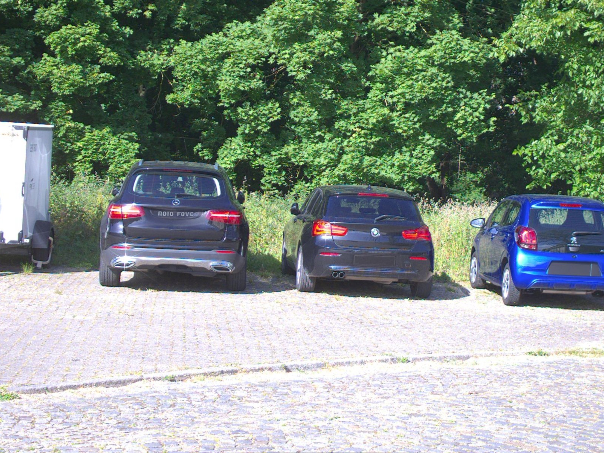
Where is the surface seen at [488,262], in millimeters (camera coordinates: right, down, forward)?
(2767, 530, 19163)

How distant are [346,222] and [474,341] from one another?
3.74 meters

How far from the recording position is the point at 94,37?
28.5 m

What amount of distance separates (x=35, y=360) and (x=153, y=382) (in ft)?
4.16

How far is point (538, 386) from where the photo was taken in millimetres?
10163

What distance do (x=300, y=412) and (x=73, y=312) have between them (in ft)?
18.2

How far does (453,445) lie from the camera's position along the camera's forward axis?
301 inches

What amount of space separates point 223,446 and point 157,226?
8702 mm

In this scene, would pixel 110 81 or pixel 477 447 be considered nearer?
pixel 477 447

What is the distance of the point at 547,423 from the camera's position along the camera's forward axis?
8623 millimetres

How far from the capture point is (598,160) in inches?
1131

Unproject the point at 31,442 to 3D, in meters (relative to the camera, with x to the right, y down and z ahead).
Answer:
(-1.51, 1.20, 7.26)

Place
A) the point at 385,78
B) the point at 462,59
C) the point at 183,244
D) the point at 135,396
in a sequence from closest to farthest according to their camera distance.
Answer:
the point at 135,396
the point at 183,244
the point at 462,59
the point at 385,78

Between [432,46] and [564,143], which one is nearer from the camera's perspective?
[564,143]

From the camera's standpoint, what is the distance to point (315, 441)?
756 centimetres

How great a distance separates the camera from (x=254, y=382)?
9.88 meters

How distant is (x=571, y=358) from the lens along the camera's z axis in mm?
12280

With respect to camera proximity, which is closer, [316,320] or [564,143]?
[316,320]

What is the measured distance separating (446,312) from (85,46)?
15.3 m

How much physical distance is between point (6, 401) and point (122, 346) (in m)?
2.73

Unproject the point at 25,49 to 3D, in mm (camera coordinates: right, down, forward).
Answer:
(-6042, -3848, 28327)

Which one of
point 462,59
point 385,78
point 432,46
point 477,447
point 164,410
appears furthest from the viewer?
point 432,46

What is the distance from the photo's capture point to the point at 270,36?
99.2 feet
